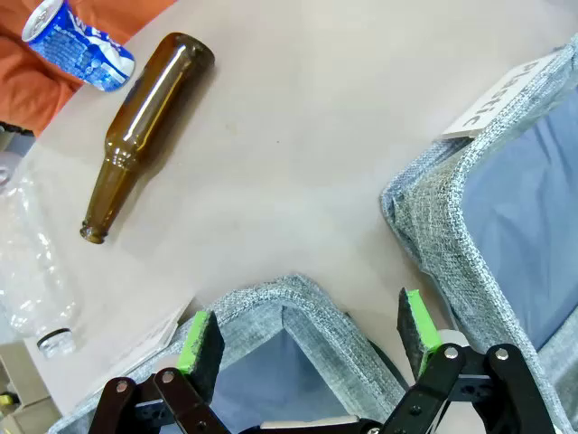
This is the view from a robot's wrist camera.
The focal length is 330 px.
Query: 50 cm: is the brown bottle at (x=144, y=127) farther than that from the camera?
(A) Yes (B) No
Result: (B)
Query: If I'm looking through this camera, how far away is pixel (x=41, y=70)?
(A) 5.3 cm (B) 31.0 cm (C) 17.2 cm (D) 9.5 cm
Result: (B)
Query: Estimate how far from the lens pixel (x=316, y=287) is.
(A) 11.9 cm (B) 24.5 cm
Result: (B)
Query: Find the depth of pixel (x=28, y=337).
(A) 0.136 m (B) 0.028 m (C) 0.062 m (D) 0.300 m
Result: (D)
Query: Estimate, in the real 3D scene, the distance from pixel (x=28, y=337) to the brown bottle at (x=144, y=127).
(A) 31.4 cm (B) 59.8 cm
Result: (A)
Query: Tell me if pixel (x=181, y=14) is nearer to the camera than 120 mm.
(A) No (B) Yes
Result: (A)
